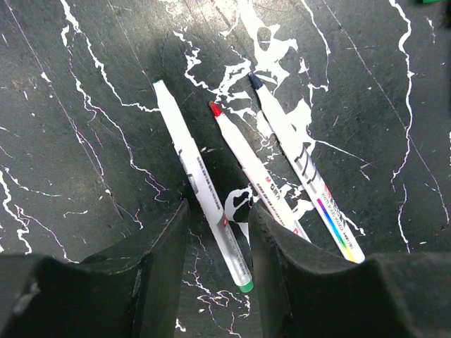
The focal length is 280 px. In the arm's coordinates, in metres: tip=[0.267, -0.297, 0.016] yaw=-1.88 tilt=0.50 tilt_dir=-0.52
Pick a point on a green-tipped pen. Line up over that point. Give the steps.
Green-tipped pen: at (201, 190)
Where the gripper would land: (217, 205)
Gap right in the image ≈ -0.009 m
Gap up in the image ≈ 0.012 m
Image right, in the arm's axes = (cos(yaw), sin(yaw)) = (cos(-1.88), sin(-1.88)) = (-0.304, -0.953)
Image up, in the arm's axes = (-sin(yaw), cos(yaw)) = (0.953, -0.304)
Move = gap right · image right + gap up · image up = -0.009 · (-0.304, -0.953) + 0.012 · (0.953, -0.304) = (0.014, 0.005) m
Target = tip + move = (0.267, -0.297) + (0.014, 0.005) = (0.281, -0.292) m
Length of the move = √(0.014² + 0.005²) = 0.015 m
Lined up before the move (within 0.02 m)? 0.015 < 0.02, so yes
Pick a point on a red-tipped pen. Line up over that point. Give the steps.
Red-tipped pen: at (254, 180)
Where the gripper would land: (217, 205)
Gap right in the image ≈ 0.018 m
Gap up in the image ≈ 0.016 m
Image right, in the arm's axes = (cos(yaw), sin(yaw)) = (cos(-1.88), sin(-1.88)) = (-0.304, -0.953)
Image up, in the arm's axes = (-sin(yaw), cos(yaw)) = (0.953, -0.304)
Move = gap right · image right + gap up · image up = 0.018 · (-0.304, -0.953) + 0.016 · (0.953, -0.304) = (0.010, -0.022) m
Target = tip + move = (0.267, -0.297) + (0.010, -0.022) = (0.277, -0.319) m
Length of the move = √(0.010² + (-0.022)²) = 0.024 m
Lined up before the move (within 0.02 m)? 0.024 ≥ 0.02, so no
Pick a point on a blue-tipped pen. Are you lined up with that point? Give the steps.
Blue-tipped pen: at (303, 165)
Where the gripper would land: (217, 205)
Gap right in the image ≈ 0.042 m
Gap up in the image ≈ 0.024 m
Image right, in the arm's axes = (cos(yaw), sin(yaw)) = (cos(-1.88), sin(-1.88)) = (-0.304, -0.953)
Image up, in the arm's axes = (-sin(yaw), cos(yaw)) = (0.953, -0.304)
Move = gap right · image right + gap up · image up = 0.042 · (-0.304, -0.953) + 0.024 · (0.953, -0.304) = (0.010, -0.047) m
Target = tip + move = (0.267, -0.297) + (0.010, -0.047) = (0.277, -0.344) m
Length of the move = √(0.010² + (-0.047)²) = 0.048 m
Lined up (within 0.02 m)? 0.048 ≥ 0.02, so no
